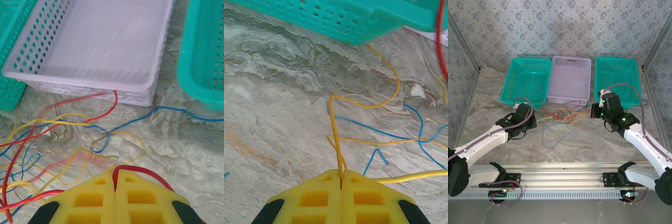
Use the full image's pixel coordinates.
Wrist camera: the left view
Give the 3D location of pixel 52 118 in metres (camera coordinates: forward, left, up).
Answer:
(0.338, 0.110, -0.013)

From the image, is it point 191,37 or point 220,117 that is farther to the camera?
point 220,117

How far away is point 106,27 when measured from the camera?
380mm

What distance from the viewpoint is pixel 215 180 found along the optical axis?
23.0 cm

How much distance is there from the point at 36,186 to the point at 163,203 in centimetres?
29.0

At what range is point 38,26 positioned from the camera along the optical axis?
1.154ft

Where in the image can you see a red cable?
(142,169)

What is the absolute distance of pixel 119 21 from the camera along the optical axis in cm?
37.7

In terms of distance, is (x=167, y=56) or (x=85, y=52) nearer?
(x=167, y=56)

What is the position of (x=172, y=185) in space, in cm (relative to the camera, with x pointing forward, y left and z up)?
(24.2, -8.0, -9.9)

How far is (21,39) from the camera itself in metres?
0.323

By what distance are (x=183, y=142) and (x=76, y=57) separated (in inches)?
10.27

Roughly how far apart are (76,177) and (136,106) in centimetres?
14.7

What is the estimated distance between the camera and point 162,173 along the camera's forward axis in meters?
0.251

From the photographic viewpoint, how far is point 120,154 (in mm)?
278

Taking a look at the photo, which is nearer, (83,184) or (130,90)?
(83,184)

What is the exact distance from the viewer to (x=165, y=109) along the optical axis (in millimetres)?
283

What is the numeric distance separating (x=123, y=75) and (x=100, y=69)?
0.050 m
